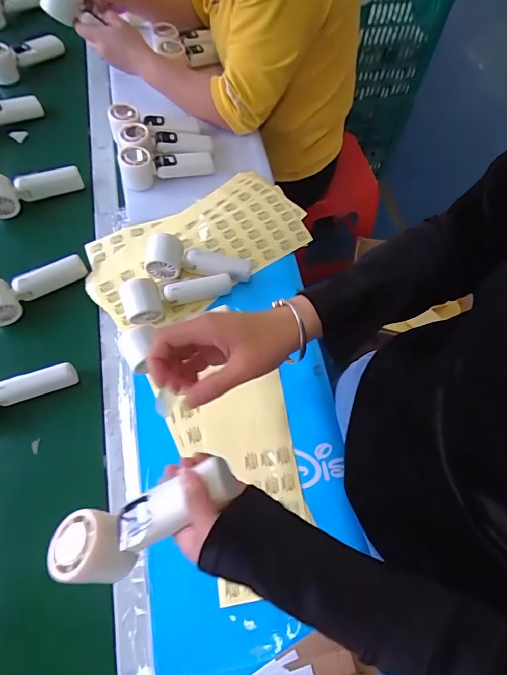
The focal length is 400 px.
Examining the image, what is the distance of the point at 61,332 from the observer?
650 mm

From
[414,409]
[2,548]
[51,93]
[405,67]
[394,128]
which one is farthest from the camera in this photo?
[394,128]

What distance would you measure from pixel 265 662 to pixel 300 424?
0.29 meters

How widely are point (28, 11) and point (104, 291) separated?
2.681 feet

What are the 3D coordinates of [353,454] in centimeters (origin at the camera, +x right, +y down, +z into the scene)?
(11.9, 13.9, 45.9)

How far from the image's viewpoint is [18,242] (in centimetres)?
78.9

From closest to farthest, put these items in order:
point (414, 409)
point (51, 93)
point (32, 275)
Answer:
point (414, 409) → point (32, 275) → point (51, 93)

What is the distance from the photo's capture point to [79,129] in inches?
35.42

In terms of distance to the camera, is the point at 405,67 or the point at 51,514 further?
the point at 405,67

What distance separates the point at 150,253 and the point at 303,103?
51.2 cm

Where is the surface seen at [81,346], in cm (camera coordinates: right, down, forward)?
(-26.5, 1.5, 64.5)

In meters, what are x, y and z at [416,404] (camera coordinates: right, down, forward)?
(0.192, 0.080, 0.450)

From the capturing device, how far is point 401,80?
1469mm

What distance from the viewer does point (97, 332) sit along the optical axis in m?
0.67

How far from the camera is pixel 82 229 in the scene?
0.84 metres

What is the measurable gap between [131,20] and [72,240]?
0.50 m

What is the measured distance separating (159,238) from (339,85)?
55.8cm

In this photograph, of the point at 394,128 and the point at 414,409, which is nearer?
the point at 414,409

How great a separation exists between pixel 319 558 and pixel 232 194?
643mm

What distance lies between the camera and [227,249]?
70.8 centimetres

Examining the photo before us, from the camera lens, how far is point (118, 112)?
0.77m

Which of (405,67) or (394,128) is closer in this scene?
(405,67)

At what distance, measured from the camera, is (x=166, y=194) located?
789mm
